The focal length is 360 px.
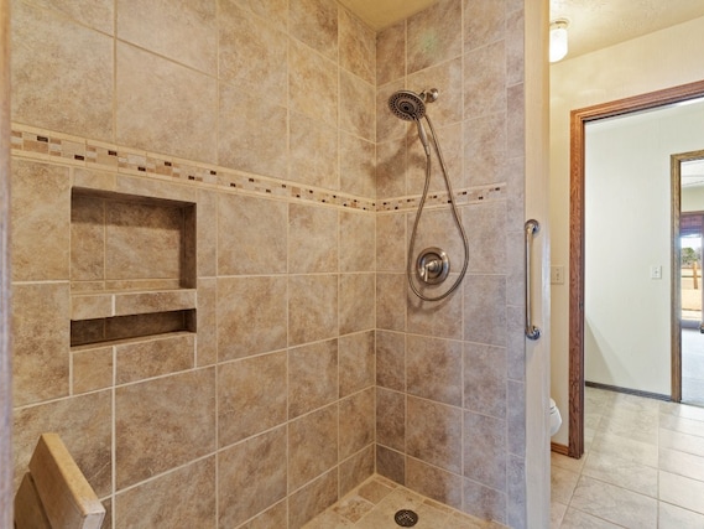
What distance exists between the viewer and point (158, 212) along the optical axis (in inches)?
46.5

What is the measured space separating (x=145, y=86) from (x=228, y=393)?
1.01 metres

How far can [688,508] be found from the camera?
66.1 inches

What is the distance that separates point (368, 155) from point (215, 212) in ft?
2.99

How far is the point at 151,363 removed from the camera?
109 centimetres

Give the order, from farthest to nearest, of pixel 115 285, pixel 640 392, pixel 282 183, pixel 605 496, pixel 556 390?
pixel 640 392, pixel 556 390, pixel 605 496, pixel 282 183, pixel 115 285

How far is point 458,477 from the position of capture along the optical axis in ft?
5.23

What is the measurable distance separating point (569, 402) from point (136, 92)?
2.65 meters

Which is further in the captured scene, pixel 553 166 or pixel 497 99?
pixel 553 166

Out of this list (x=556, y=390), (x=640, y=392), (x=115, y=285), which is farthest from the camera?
(x=640, y=392)

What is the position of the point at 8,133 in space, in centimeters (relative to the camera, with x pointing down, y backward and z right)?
(-11, -30, -27)

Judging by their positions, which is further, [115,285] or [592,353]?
[592,353]

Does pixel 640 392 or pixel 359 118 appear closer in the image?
pixel 359 118

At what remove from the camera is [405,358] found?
5.84ft

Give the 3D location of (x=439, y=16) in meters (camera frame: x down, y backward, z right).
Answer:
(-1.16, -1.67, 0.42)

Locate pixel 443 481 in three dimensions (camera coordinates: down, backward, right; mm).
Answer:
(1003, -1638, 427)

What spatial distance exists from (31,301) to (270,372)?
757 millimetres

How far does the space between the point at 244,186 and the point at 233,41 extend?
1.66ft

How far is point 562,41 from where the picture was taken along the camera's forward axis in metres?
1.87

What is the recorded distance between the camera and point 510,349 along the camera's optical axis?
4.79 feet

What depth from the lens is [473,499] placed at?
1.55m

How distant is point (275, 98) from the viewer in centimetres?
142

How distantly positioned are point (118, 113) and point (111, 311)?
1.82 ft
